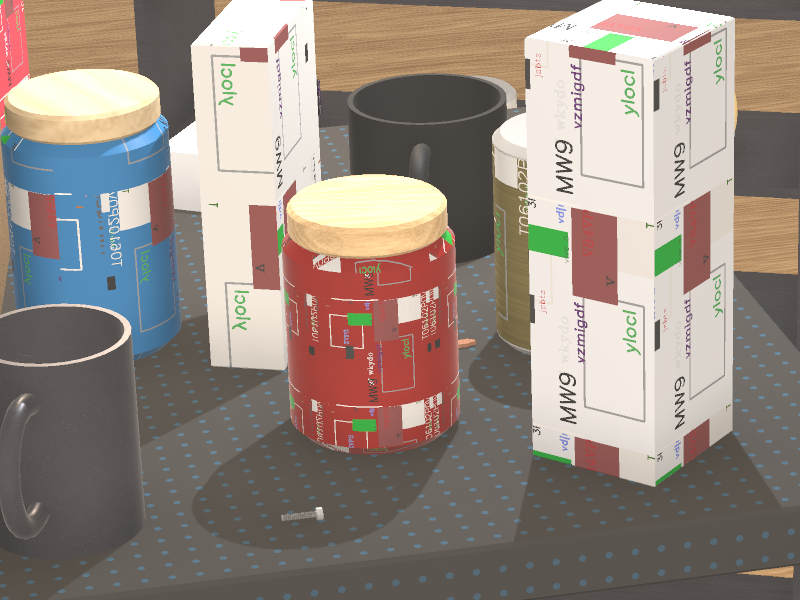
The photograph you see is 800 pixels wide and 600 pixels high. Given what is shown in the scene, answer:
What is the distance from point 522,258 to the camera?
1518 mm

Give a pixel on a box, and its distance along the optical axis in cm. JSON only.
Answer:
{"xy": [631, 236], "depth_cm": 135.7}

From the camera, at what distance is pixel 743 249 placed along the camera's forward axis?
3.654 meters

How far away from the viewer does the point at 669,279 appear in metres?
1.369

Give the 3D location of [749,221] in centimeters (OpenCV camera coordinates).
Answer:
(42.4, -9.5, 373.8)

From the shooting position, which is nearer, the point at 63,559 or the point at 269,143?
the point at 63,559

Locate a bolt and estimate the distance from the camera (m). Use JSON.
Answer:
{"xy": [302, 515], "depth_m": 1.376}

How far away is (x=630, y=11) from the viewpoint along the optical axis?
1385 mm

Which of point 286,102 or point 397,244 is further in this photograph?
point 286,102

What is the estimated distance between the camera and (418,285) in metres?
1.409

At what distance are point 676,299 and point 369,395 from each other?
15.1cm

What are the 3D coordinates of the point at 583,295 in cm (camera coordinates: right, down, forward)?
(8.2, -0.2, 138.4)

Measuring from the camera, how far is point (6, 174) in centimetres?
152.8

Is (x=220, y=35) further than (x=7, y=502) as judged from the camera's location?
Yes

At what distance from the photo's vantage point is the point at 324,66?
14.285 feet

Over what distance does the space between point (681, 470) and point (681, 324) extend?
0.072 m

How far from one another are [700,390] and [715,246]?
0.068m

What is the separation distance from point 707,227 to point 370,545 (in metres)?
0.210

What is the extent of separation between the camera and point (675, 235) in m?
1.366
